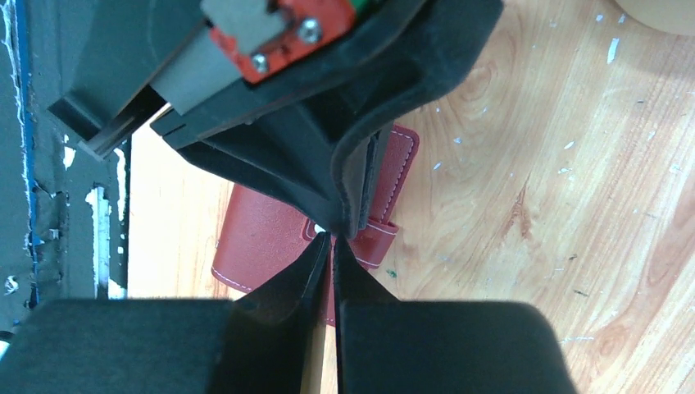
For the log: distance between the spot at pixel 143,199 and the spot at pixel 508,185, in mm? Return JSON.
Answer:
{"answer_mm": 193}
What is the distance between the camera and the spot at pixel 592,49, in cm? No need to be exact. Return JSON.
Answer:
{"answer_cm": 14}
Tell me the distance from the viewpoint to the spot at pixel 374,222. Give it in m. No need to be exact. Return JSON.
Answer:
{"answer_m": 0.16}
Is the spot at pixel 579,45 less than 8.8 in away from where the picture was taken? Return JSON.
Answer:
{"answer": true}
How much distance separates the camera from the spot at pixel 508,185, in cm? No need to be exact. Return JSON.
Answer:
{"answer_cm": 16}
